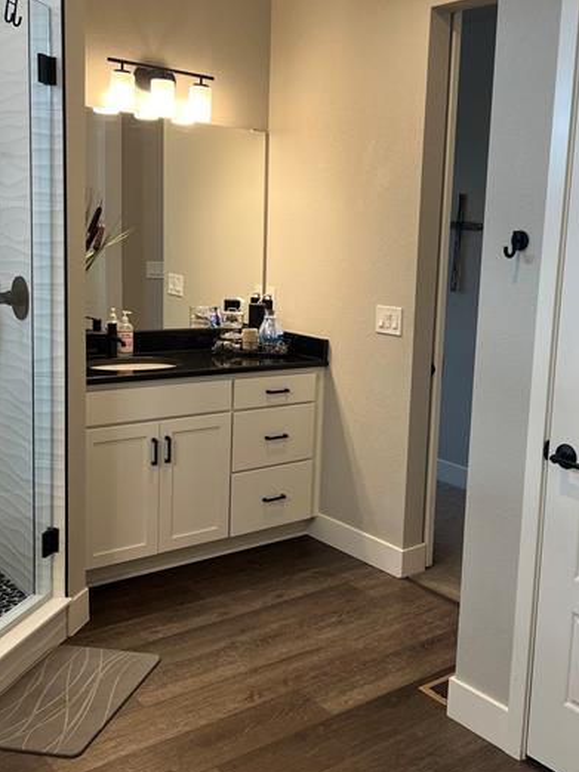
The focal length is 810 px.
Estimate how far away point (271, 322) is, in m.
3.98
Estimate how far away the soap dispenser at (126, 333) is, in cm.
365.6
